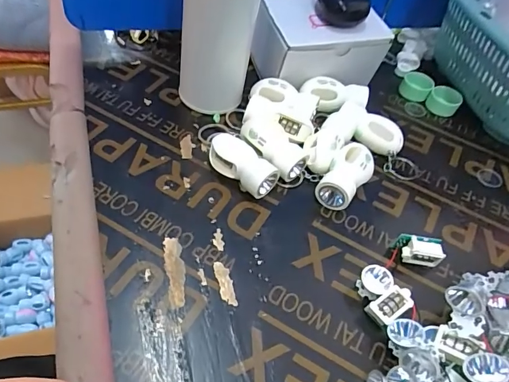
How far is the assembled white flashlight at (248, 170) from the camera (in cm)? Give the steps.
Edge pixels: (210, 141), (273, 188)
True size ≈ 6.9 cm
Apparent size = √((273 - 210)² + (188 - 141)²) = 79 px
Focal length ≈ 400 px
Depth = focal length × true size / apparent size = 400 × 6.9 / 79 = 34.9 cm
